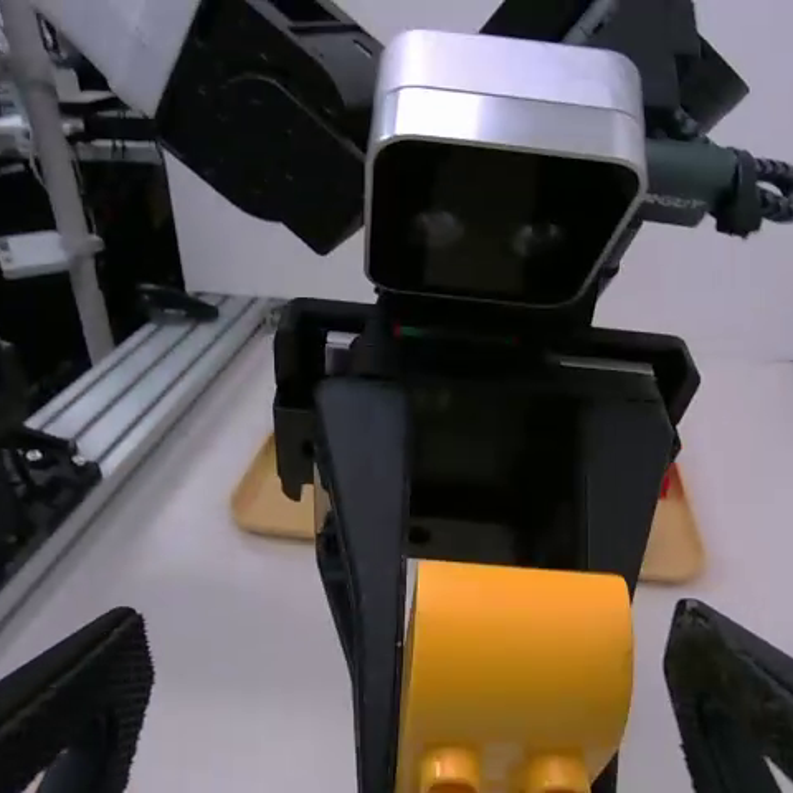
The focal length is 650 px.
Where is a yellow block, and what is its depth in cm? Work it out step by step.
Position in the image: (519, 653)
Opposite edges: (405, 676), (629, 693)
Span in pixels = √((629 - 405)² + (693 - 676)²) = 225 px
True span ≈ 3.1 cm
Depth = focal length · true span / span in pixels = 650 · 3.1 / 225 = 9.0 cm
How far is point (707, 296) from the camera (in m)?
0.76
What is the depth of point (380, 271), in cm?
12.4
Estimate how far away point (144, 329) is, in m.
0.78
